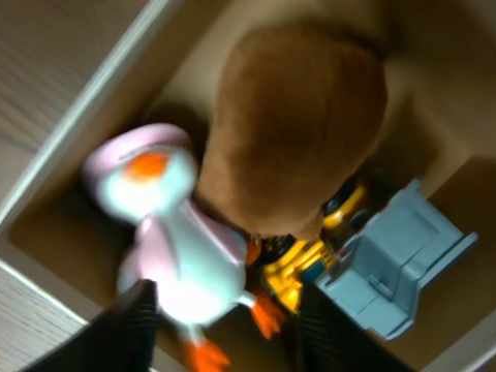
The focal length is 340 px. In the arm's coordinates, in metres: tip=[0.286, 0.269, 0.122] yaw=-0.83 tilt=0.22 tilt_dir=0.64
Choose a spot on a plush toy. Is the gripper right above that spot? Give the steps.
Plush toy: pixel (188, 253)
Where the gripper would land: (220, 226)
Error right in the picture ≈ -0.015 m
Error up in the picture ≈ -0.011 m
Picture right, in the arm's axes = (cos(yaw), sin(yaw)) = (cos(-0.83), sin(-0.83)) = (0.675, -0.738)
Picture up, in the arm's axes = (-sin(yaw), cos(yaw)) = (0.738, 0.675)
Move = error right × picture right + error up × picture up = -0.015 × (0.675, -0.738) + (-0.011) × (0.738, 0.675) = (-0.018, 0.004) m
Goal = tip + move = (0.286, 0.269) + (-0.018, 0.004) = (0.268, 0.273) m
Distance to move = √((-0.018)² + 0.004²) = 0.018 m
Lined up (within 0.02 m)? 0.018 < 0.02, so yes
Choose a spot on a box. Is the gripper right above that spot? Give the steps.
Box: pixel (470, 128)
Where the gripper would land: (220, 226)
Error right in the picture ≈ 0.144 m
Error up in the picture ≈ 0.046 m
Picture right, in the arm's axes = (cos(yaw), sin(yaw)) = (cos(-0.83), sin(-0.83)) = (0.675, -0.738)
Picture up, in the arm's axes = (-sin(yaw), cos(yaw)) = (0.738, 0.675)
Move = error right × picture right + error up × picture up = 0.144 × (0.675, -0.738) + 0.046 × (0.738, 0.675) = (0.131, -0.075) m
Goal = tip + move = (0.286, 0.269) + (0.131, -0.075) = (0.417, 0.194) m
Distance to move = √(0.131² + (-0.075)²) = 0.151 m
Lined up (within 0.02 m)? 0.151 ≥ 0.02, so no
